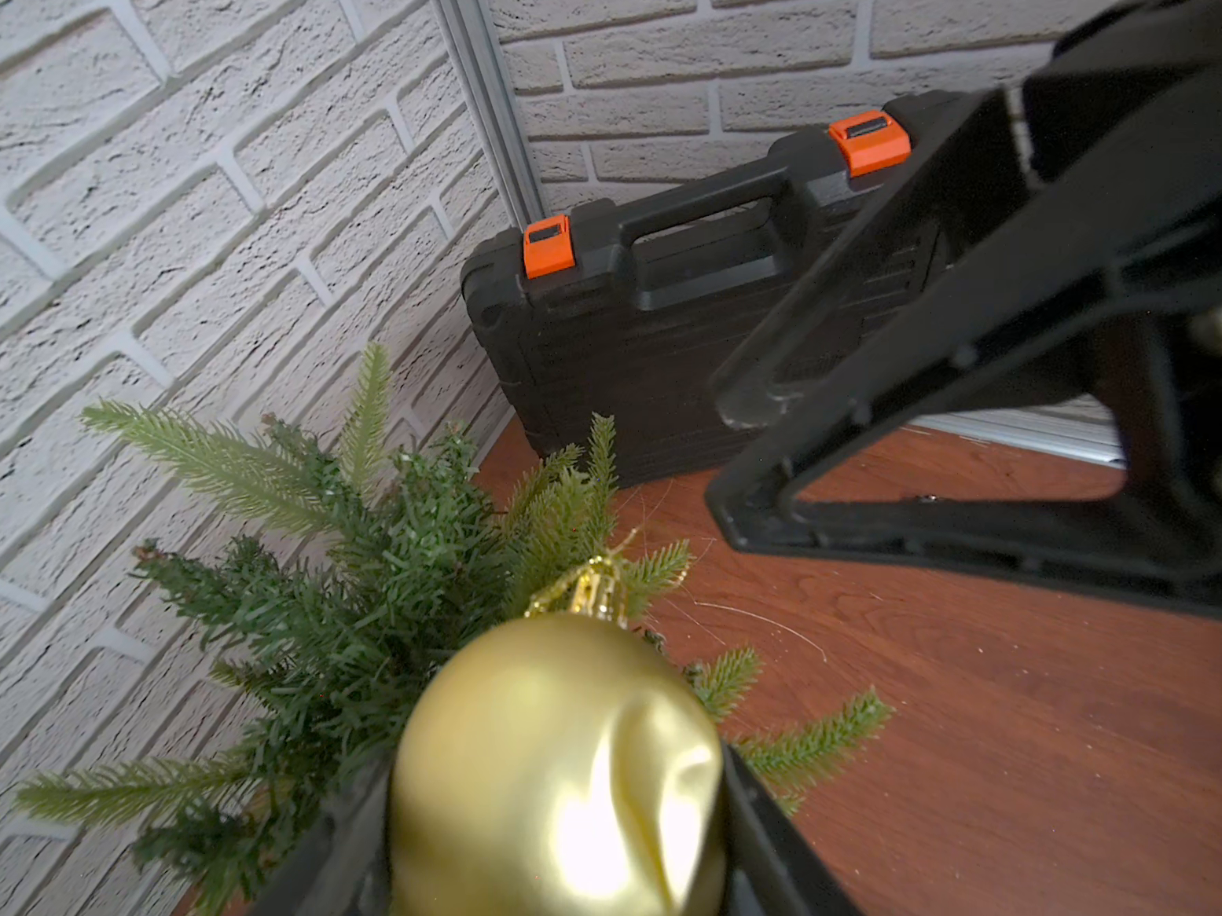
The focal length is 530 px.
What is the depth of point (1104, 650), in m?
0.398
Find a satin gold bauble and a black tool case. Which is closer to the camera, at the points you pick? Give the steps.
Satin gold bauble: at (559, 767), depth ≈ 7.3 cm
Black tool case: at (611, 335), depth ≈ 44.9 cm
Comparison: 7.3 < 44.9
Answer: satin gold bauble
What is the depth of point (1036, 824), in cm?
35.8
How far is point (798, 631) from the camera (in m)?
0.463
